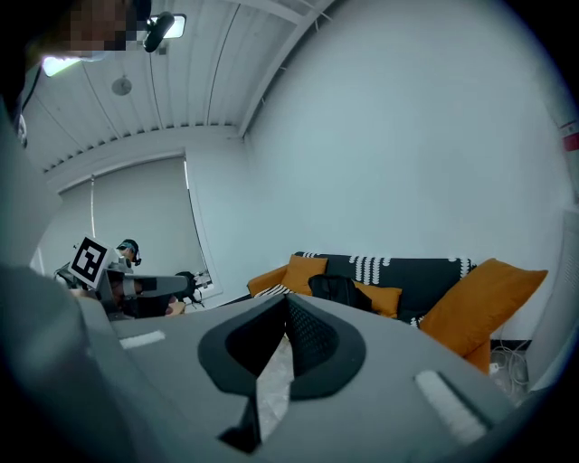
Estimate depth: the backpack located at x=336, y=291. Report lengths in m.
=> Approximately 0.48 m.
I'd like the distance from the camera to the point at x=279, y=131. Report lengths in m.
=> 1.46 m or so.
Which one is less deep in the scene, the point at x=188, y=219 or the point at x=368, y=206?
=> That would be the point at x=368, y=206.
Which of these is closer to the viewer: the point at x=384, y=142 or the point at x=289, y=237?
=> Closer: the point at x=384, y=142
Please report the distance between the lens and the point at x=249, y=209. Report lengths in m.
=> Approximately 2.12 m.
Need depth of the point at x=204, y=297 from the camera. Report lengths in m.
=> 1.68 m or so.
How much distance lies between the point at x=188, y=219 and the backpack located at x=336, y=291, point to point? Report lengths in m.
=> Estimated: 2.18 m.
